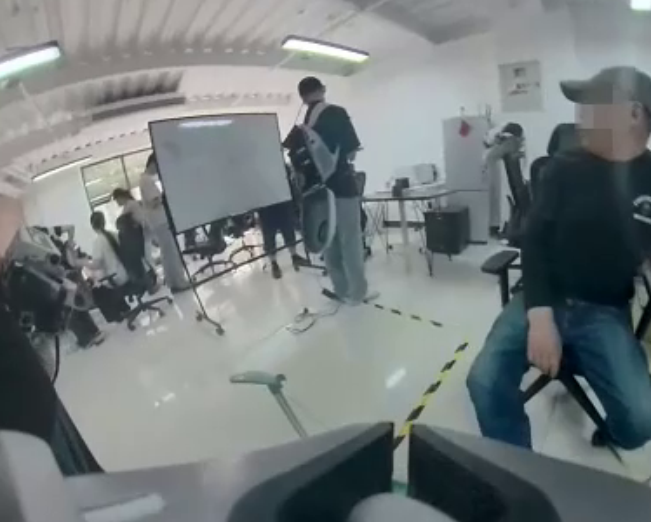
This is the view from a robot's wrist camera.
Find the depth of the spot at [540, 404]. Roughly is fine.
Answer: Around 0.79m.
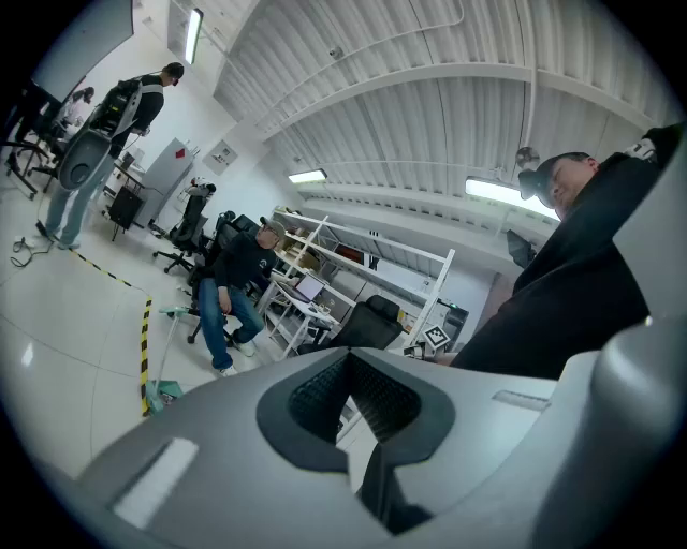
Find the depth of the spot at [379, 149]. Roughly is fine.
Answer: Around 2.00m.
